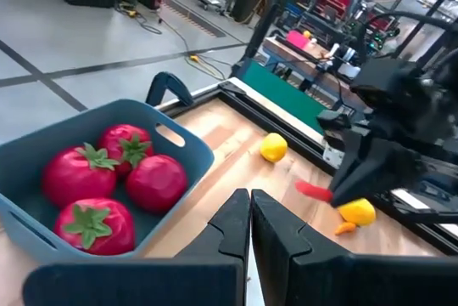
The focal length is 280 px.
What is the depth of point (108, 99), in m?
2.025
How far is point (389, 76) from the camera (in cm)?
23.5
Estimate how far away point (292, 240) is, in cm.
6.5
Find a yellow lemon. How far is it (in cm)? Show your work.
Pixel: (274, 144)
Endpoints: (263, 157), (283, 138)
Size in the image = √((283 - 263)² + (157 - 138)²) = 28 px
Physical size ≈ 5.3 cm
Depth = focal length · physical size / size in the image = 280 · 5.3 / 28 = 53.0 cm
